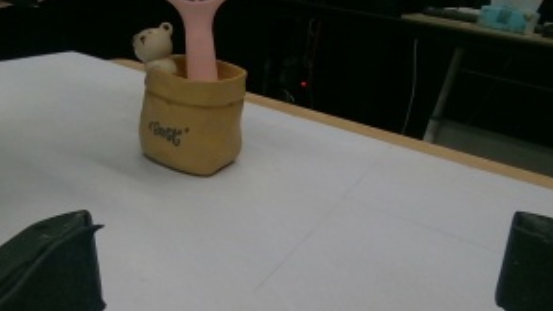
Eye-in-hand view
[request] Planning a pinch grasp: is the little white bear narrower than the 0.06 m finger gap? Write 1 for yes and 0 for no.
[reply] 1
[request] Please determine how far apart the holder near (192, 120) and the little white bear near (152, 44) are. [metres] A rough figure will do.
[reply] Looks like 0.06 m.
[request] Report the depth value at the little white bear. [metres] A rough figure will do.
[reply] About 0.29 m from the camera.
